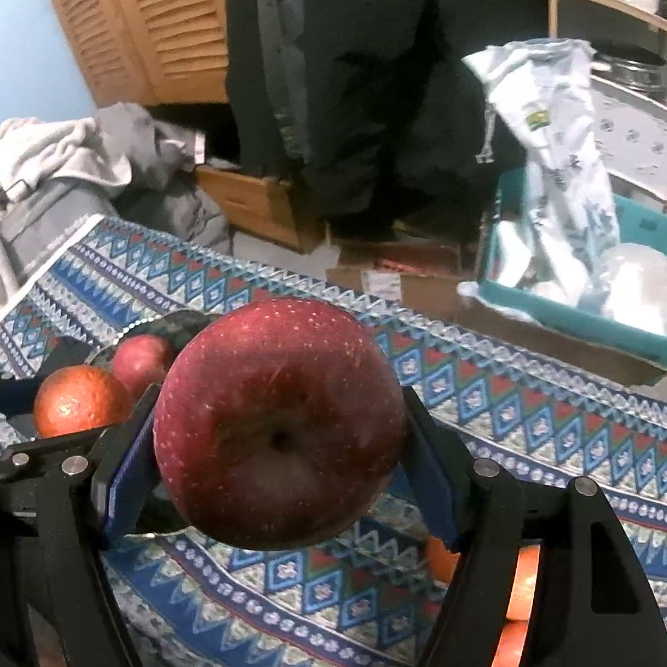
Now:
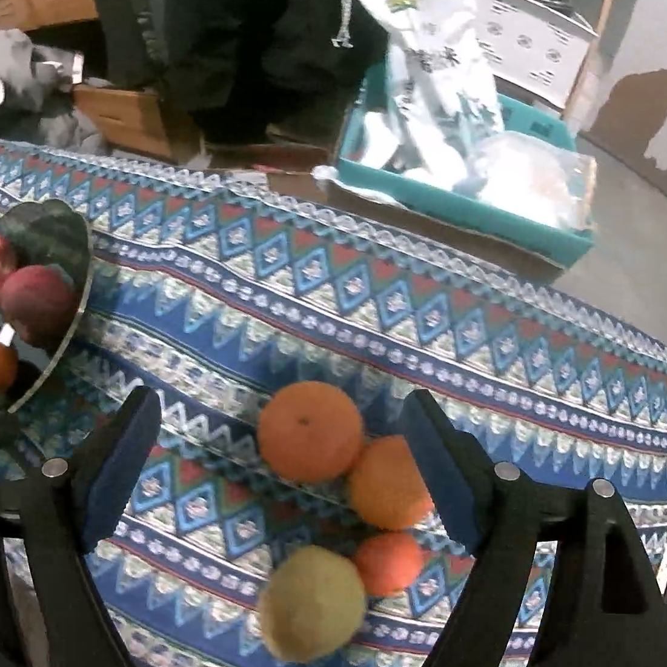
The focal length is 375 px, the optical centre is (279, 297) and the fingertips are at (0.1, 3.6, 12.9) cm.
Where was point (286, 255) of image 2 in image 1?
[452, 385]
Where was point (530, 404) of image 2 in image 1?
[636, 508]
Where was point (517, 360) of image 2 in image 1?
[629, 471]
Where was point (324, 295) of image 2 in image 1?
[482, 423]
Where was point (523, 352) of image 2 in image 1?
[636, 463]
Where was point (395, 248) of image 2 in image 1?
[542, 377]
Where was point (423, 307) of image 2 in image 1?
[562, 430]
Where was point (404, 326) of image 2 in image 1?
[546, 448]
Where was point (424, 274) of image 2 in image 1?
[565, 401]
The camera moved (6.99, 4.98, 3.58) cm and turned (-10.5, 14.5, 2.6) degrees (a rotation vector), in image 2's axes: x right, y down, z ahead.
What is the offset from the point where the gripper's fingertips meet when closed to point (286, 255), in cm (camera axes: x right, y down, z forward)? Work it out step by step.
Match in image 1: (452, 385)
Lens distortion: too large to triangulate
Depth ≈ 31.4 cm
Right of the camera = (x - centre x) × depth / focal length = (286 - 279) × 31.4 / 375 = 0.6 cm
Down from the camera = (y - centre y) × depth / focal length = (255 - 297) × 31.4 / 375 = -3.5 cm
From the fingertips = (right, down, depth) - fingertips = (0.6, -3.5, 31.4) - (0.1, 3.6, 12.9) = (0.5, -7.1, 18.5) cm
Would closing now pinch that exact spot? no
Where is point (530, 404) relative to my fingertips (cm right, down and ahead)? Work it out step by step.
Match in image 1: (636, 508)
Lens distortion: too large to triangulate
Depth ≈ 25.9 cm
Right of the camera ≈ 21.5 cm
Down from the camera ≈ 9.3 cm
From the fingertips = (right, down, depth) - fingertips = (21.5, 9.3, 25.9) - (0.1, 3.6, 12.9) = (21.4, 5.7, 13.0) cm
Would closing now pinch that exact spot? no
